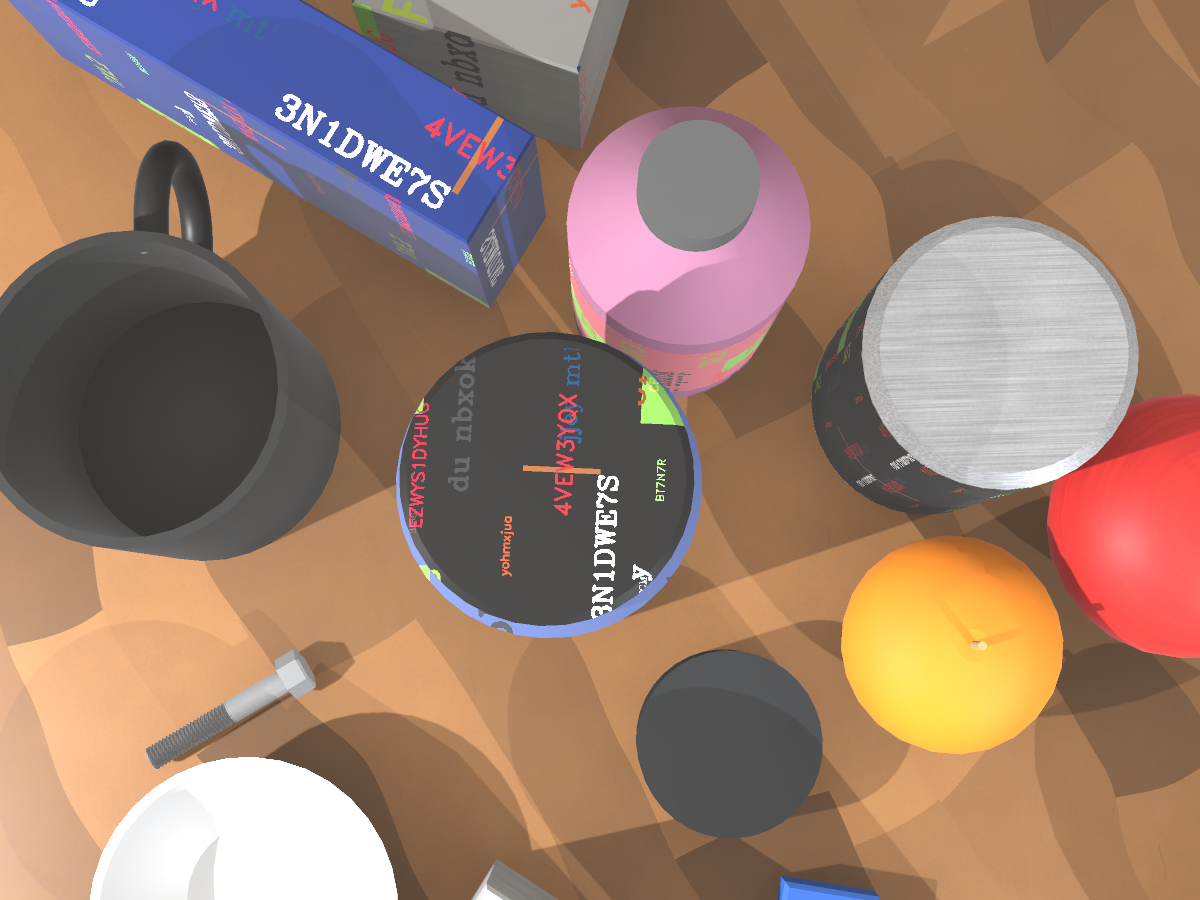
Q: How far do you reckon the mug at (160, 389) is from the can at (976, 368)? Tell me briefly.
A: A string stretched from the mug at (160, 389) to the can at (976, 368) would measure 26.7 centimetres.
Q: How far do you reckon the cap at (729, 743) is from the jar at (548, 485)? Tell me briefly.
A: A string stretched from the cap at (729, 743) to the jar at (548, 485) would measure 15.8 centimetres.
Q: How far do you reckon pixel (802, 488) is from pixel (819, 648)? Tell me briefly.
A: A string stretched from pixel (802, 488) to pixel (819, 648) would measure 5.3 centimetres.
